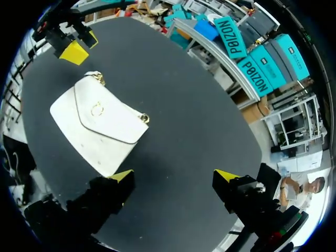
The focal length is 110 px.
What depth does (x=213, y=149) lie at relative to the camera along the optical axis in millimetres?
328

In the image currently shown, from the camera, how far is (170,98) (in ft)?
1.018

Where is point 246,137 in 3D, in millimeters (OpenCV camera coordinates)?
(330, 33, 430)

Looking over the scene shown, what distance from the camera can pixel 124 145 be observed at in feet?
0.593

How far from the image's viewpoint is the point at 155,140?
262 mm

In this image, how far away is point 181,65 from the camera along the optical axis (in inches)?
14.68

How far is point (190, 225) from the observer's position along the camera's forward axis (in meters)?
0.233

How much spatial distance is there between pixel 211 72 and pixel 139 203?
145.9cm

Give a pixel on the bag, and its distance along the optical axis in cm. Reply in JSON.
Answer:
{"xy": [99, 122], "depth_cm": 16.7}

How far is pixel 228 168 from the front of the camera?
33.8cm

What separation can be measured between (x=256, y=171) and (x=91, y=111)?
0.667 metres

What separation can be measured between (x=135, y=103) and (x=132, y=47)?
0.252 m

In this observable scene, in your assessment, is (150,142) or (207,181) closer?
(150,142)

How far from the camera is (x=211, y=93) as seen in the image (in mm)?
395

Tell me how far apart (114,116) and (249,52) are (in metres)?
0.982

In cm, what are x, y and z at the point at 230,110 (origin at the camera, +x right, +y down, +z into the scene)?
(23.5, -8.4, 42.0)

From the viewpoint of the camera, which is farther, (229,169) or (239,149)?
(239,149)
